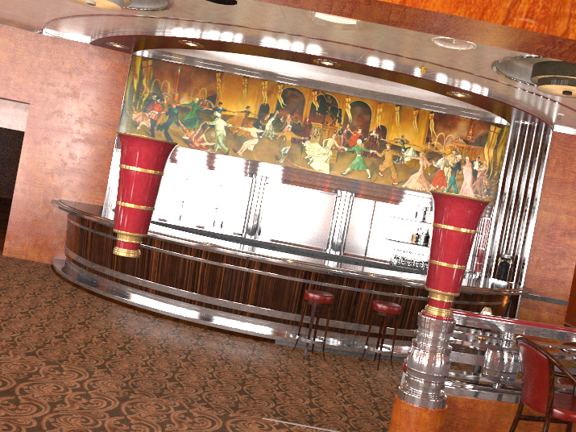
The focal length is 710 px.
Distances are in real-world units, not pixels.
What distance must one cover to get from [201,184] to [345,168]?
2389 millimetres

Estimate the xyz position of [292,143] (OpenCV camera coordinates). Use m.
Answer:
(0.07, -1.18, 11.63)

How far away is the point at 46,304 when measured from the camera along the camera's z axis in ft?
28.1

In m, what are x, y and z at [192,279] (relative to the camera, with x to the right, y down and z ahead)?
(-1.18, 0.79, 8.97)

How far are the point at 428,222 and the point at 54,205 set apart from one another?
580 cm

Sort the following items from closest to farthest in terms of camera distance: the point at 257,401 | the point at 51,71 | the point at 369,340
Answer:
the point at 257,401, the point at 369,340, the point at 51,71

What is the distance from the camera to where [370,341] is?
29.7 ft

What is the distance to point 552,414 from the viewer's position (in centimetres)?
438

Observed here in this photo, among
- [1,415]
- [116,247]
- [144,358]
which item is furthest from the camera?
[144,358]

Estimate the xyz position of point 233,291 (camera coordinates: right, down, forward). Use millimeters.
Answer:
(-673, 927, 8848)

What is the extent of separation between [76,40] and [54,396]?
8.24 m

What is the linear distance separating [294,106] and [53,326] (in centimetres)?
560

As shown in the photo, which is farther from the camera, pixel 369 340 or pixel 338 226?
pixel 338 226

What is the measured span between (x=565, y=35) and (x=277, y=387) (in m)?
5.31

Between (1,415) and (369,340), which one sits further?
(369,340)

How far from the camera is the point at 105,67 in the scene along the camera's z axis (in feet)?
37.6

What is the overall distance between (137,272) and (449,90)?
4.74 metres

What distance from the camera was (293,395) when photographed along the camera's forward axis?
665cm

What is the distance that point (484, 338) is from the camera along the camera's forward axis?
5813mm

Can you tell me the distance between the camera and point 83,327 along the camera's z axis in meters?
7.77

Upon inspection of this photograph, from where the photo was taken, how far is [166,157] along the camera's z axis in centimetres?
447

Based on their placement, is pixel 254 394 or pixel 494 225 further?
pixel 494 225

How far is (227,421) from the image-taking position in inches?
174
